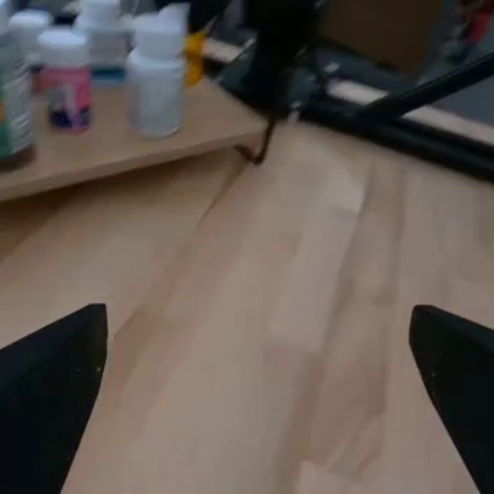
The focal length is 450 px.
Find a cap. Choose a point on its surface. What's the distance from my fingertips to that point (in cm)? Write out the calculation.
Where the fingertips would meet: pixel (268, 328), depth ~ 11.0 cm
Cap: pixel (63, 48), depth ~ 34.5 cm
Forward = object depth - fingertip depth = 34.5 - 11.0 = 23.5 cm
Right of the fingertips ~ -13.8 cm
Down from the fingertips ~ -17.7 cm
Distance = sqrt(forward**2 + right**2 + down**2) = sqrt(23.5**2 + (-13.8)**2 + (-17.7)**2) = 32.5 cm
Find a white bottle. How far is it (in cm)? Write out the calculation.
Location: (155, 62)
Edge pixels: (128, 75), (184, 75)
Apparent size = 184 - 128 = 56 px
Physical size ~ 4.8 cm
Depth = focal length * physical size / apparent size = 450 * 4.8 / 56 = 38.6 cm
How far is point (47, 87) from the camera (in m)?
0.367
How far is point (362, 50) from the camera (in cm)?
217.4
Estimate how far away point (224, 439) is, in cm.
26.8
